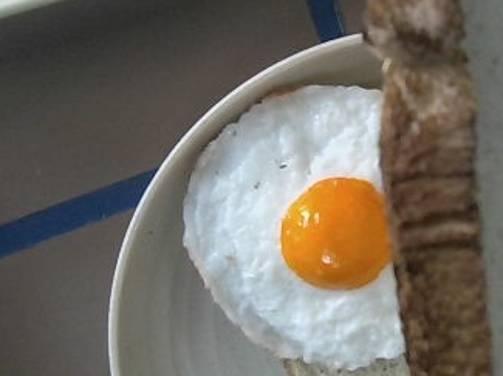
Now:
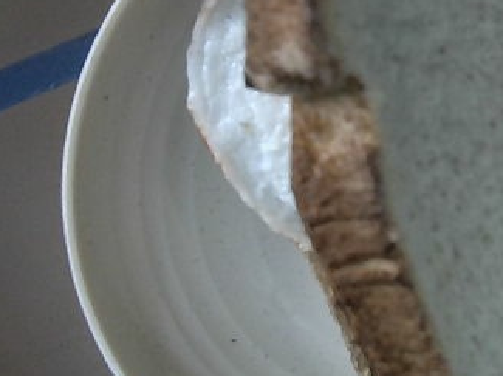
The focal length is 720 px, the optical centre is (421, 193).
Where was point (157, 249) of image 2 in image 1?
[179, 354]
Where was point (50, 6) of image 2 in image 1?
[108, 154]
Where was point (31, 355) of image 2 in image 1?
out of view
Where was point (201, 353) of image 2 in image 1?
out of view
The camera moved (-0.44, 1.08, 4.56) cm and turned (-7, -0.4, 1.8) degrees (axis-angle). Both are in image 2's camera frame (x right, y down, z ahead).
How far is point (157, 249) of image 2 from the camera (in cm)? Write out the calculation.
Match in image 1: (179, 354)
Lens distortion: small
With the camera's turn undone = (179, 354) rotated by (7, 0.4, -1.8) degrees = (193, 271)
Disparity in x = 193 - 157 = 36 px
Pixels from centre = 193 - 421 = -228 px
Depth = (focal length * move right - pixels from centre * move ahead) / disparity = (720 * (-0.44) - (-228) * 4.56) / 36 = (-316.8 - (-1039.68)) / 36 = 722.88 / 36 = 20.1 cm
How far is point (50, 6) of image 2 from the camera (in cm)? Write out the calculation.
Match in image 1: (108, 154)
Lens distortion: small
With the camera's turn undone = (108, 154) rotated by (7, 0.4, -1.8) degrees = (107, 75)
Disparity in y = 75 - 6 = 69 px
Pixels from centre = 75 - 193 = -118 px
Depth = (focal length * move down - pixels from centre * move ahead) / disparity = (720 * 1.08 - (-118) * 4.56) / 69 = (777.6 - (-538.08)) / 69 = 1315.68 / 69 = 19.1 cm
